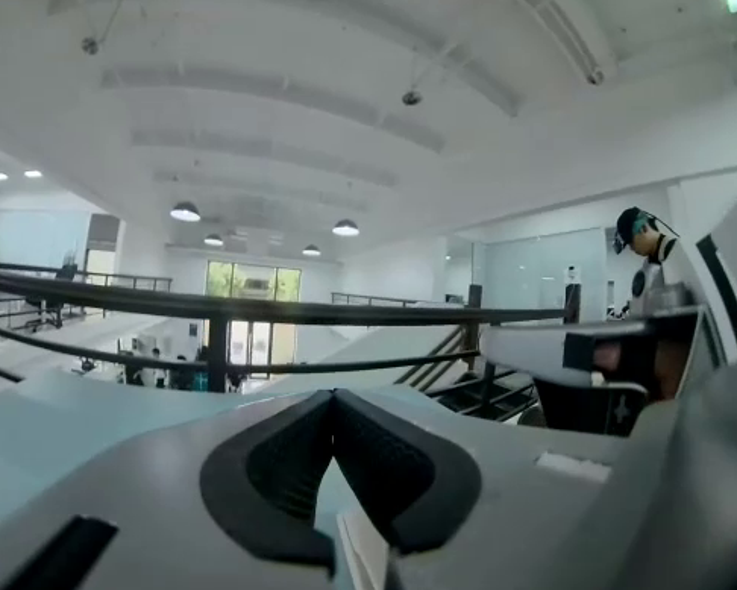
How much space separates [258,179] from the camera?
470.9 centimetres

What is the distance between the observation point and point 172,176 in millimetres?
3789

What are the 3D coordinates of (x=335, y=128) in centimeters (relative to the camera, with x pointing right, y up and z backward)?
(-50.1, 291.8, -336.6)

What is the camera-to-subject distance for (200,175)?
412.1 cm

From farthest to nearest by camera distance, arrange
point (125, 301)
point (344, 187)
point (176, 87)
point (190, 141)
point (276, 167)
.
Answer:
point (344, 187) > point (276, 167) > point (190, 141) > point (176, 87) > point (125, 301)

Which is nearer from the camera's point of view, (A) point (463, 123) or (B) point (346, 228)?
(A) point (463, 123)

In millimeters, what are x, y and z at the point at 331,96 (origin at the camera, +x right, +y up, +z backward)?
(-476, 3005, -2695)

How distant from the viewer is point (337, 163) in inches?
171.12

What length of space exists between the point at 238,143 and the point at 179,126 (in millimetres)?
1206

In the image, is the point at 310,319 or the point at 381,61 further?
the point at 381,61

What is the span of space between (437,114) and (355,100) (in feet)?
4.356

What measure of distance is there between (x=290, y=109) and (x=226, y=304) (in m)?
3.831

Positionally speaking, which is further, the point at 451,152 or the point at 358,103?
the point at 451,152

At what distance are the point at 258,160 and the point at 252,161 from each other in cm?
15.4

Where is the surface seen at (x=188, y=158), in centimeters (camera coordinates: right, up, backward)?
(-378.6, 289.3, -345.9)

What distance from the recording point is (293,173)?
462.8 centimetres

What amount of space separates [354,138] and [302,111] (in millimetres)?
1076

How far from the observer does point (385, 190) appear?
5385 mm

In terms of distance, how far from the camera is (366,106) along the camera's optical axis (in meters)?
2.941

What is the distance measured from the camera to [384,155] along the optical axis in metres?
4.097

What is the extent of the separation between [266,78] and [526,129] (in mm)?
4051

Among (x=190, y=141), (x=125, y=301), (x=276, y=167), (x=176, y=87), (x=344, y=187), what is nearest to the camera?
(x=125, y=301)

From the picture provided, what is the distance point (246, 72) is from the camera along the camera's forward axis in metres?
2.026
